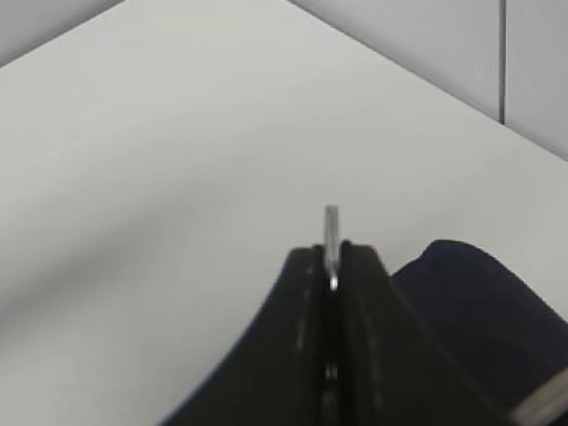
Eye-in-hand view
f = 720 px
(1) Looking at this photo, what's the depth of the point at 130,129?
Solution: 59.1 cm
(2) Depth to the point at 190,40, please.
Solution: 65.1 cm
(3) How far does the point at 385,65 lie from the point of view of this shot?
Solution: 57.0 cm
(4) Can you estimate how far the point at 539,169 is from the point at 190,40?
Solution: 33.7 cm
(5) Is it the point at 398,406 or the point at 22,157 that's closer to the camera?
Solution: the point at 398,406
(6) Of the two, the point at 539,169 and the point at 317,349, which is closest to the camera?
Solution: the point at 317,349
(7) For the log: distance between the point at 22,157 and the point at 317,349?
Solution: 55.4 cm
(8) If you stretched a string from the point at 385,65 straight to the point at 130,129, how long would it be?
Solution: 21.1 cm
